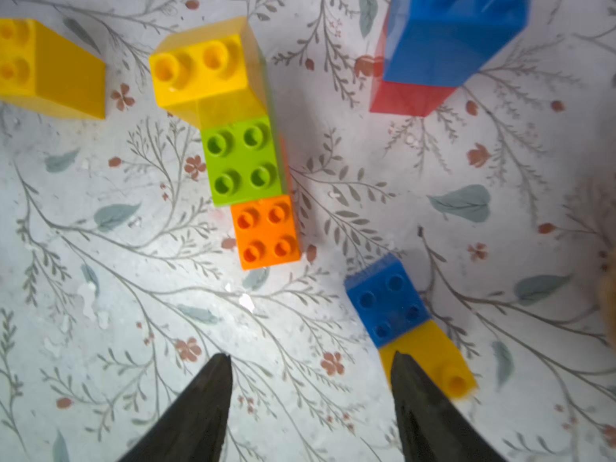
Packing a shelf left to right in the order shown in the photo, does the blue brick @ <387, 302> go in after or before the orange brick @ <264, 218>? after
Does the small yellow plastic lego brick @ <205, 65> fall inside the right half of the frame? no
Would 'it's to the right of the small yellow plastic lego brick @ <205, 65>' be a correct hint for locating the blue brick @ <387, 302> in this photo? yes
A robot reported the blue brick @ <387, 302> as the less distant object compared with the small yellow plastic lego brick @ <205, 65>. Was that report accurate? no
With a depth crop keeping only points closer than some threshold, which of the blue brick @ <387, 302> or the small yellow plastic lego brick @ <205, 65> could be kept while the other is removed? the small yellow plastic lego brick
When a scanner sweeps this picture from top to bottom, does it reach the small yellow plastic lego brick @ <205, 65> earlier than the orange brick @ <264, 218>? yes
